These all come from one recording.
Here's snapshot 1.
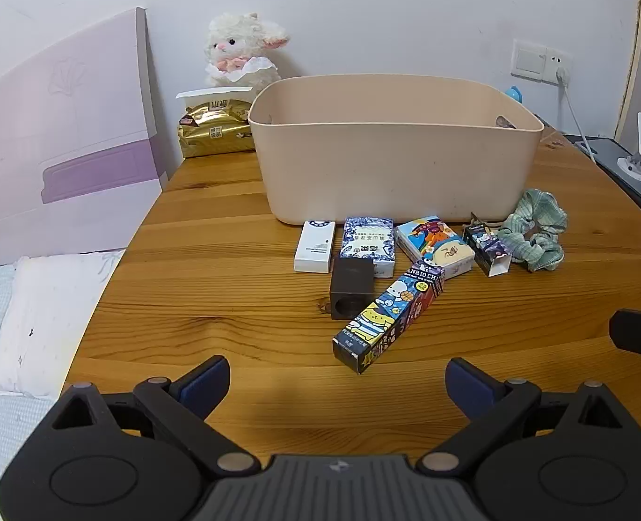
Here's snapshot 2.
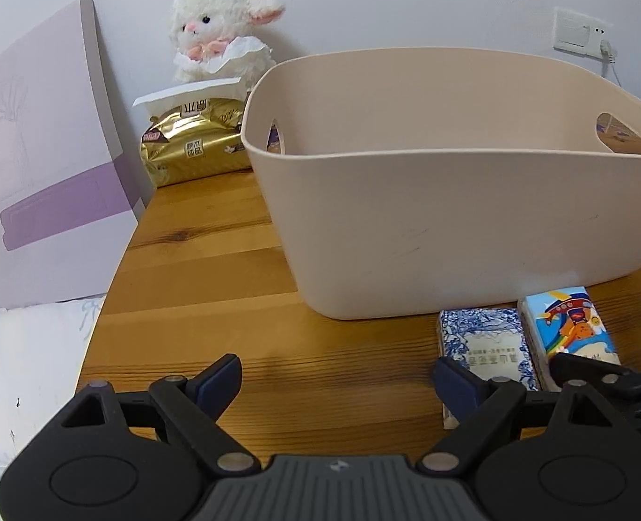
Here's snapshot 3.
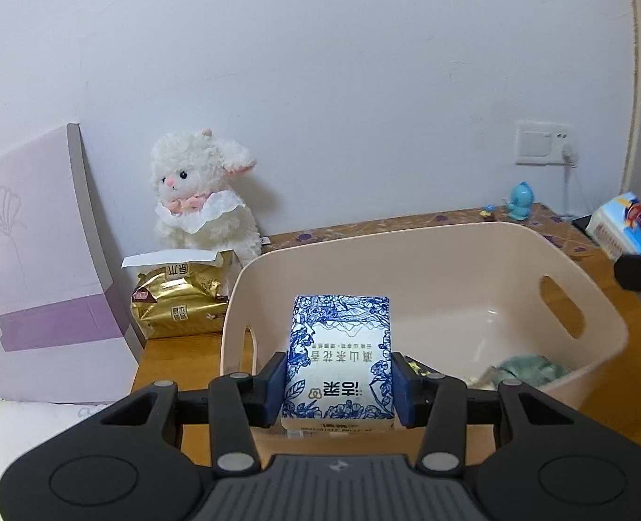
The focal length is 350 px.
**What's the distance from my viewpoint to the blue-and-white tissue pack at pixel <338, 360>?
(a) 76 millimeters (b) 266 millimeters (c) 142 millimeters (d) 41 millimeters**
c

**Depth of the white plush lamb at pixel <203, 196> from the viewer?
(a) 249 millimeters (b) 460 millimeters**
b

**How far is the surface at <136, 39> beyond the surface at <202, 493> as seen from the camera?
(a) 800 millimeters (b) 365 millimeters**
b

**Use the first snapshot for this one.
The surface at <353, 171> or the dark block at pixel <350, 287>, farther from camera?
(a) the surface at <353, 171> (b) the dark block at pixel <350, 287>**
a

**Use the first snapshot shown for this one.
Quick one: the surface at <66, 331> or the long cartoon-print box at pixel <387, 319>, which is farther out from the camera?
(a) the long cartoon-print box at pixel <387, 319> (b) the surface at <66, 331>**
b

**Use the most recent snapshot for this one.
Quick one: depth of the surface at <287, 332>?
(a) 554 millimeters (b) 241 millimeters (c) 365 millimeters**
c

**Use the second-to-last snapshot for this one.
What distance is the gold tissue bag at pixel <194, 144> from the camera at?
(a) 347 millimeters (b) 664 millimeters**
a

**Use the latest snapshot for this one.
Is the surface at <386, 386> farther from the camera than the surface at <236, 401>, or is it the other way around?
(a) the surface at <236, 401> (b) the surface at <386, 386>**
b

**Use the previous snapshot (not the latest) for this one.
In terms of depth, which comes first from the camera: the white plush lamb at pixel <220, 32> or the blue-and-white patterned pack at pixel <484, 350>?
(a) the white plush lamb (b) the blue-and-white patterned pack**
b

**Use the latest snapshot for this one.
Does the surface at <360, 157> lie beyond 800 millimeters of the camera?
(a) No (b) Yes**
a

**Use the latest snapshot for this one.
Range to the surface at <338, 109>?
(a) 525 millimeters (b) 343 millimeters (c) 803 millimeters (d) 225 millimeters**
a

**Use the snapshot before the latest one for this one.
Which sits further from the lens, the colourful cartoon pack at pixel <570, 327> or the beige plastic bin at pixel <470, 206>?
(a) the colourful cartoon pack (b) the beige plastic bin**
a

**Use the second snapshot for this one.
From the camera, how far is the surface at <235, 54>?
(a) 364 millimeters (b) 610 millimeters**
a

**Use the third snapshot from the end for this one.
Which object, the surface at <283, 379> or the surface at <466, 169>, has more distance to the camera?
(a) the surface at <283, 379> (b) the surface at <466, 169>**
b

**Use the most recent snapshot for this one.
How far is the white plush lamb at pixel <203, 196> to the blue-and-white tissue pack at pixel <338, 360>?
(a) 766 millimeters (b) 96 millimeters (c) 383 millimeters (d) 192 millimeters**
c

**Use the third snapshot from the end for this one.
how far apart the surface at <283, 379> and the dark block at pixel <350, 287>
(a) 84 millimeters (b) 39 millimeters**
a

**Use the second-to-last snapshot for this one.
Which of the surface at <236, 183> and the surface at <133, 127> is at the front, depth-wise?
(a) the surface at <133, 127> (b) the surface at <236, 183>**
b

